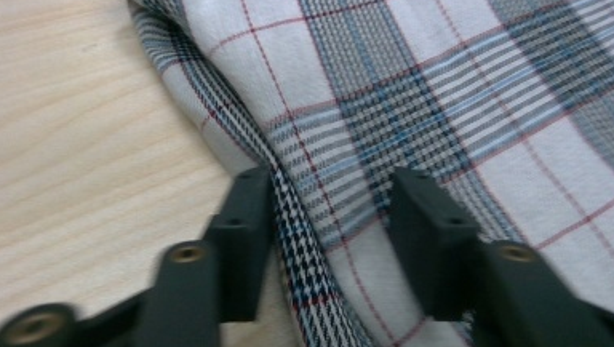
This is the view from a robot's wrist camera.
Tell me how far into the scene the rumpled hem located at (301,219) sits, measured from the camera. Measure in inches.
I'd estimate 3.5 in.
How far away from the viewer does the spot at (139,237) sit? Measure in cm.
It's 10.4 cm away.
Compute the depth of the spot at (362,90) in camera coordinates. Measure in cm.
Its depth is about 10.5 cm.
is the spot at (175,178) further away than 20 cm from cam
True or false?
False.
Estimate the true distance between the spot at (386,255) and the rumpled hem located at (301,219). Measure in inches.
approx 0.9 in
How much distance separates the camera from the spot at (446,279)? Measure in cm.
I'd say 7.3 cm.
